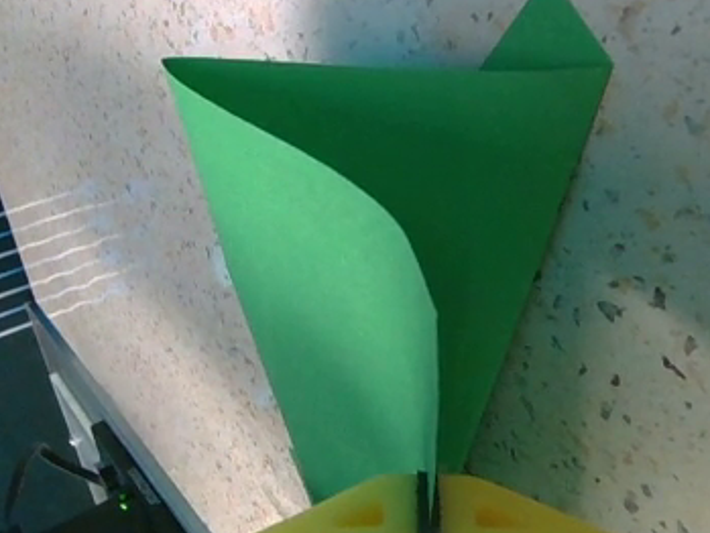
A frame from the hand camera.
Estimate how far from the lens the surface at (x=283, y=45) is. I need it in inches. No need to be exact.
7
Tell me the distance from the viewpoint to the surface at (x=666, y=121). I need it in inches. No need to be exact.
4
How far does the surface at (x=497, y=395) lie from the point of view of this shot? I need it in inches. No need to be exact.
6
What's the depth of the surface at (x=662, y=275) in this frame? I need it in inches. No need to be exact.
4
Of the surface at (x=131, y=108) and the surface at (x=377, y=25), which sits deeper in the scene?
surface at (x=131, y=108)
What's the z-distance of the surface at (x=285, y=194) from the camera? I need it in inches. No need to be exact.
5
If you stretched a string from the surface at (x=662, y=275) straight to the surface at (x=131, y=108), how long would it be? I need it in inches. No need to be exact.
8
